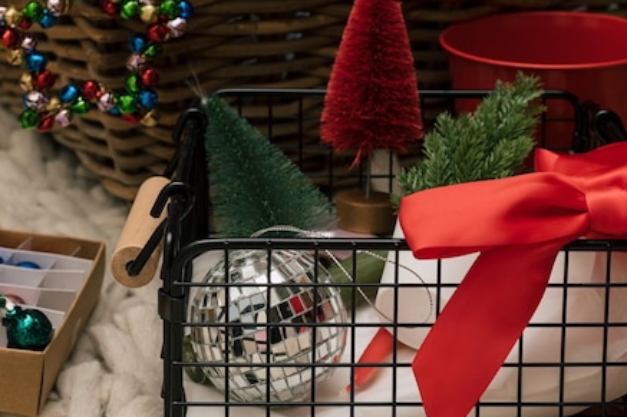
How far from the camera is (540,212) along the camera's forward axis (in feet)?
1.98

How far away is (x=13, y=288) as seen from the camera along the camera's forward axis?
820 mm

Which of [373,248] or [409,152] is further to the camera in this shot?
[409,152]

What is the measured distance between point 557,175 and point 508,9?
397 millimetres

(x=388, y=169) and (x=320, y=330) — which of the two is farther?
(x=388, y=169)

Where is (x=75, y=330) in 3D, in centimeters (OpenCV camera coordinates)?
(-16, 8, 82)

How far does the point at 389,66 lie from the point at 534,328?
0.22 metres

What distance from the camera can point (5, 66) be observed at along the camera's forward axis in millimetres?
1174

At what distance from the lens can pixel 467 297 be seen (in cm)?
60

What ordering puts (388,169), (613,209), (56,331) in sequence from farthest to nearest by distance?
(388,169), (56,331), (613,209)

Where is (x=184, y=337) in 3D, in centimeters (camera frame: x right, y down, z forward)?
(-8, 8, 71)

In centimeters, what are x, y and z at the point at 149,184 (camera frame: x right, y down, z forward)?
(-10, -1, 73)

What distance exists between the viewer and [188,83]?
0.92 m

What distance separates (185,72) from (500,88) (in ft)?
0.94

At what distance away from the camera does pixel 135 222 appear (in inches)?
26.6

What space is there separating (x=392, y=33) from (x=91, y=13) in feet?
0.80

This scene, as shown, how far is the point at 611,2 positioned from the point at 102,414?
55cm

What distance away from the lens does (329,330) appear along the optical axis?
26.2 inches

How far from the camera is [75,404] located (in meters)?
0.76

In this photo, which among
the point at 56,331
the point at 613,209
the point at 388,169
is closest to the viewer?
the point at 613,209

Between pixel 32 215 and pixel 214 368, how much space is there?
1.30 ft

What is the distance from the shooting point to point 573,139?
86cm

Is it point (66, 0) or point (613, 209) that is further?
point (66, 0)
